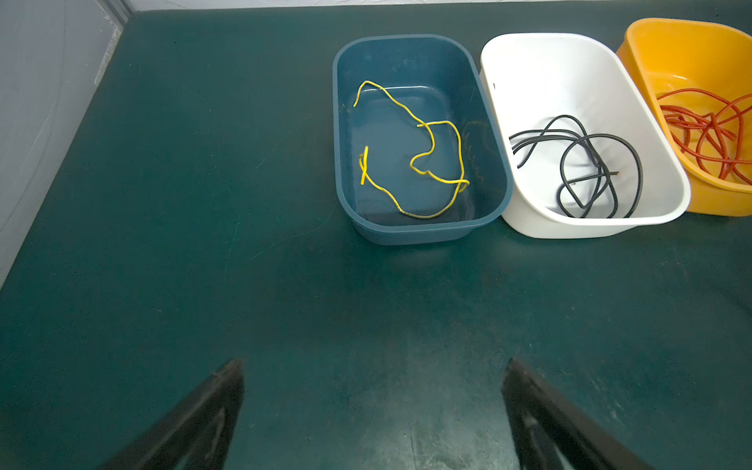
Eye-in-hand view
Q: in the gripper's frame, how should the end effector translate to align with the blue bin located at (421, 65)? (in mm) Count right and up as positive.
[72, 109]
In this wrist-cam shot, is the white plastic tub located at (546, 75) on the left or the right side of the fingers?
right
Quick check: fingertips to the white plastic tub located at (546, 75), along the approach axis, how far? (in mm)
348
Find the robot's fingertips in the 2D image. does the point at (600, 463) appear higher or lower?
lower
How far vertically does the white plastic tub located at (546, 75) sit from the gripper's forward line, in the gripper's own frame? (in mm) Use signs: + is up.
99
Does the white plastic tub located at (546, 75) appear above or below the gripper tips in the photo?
above
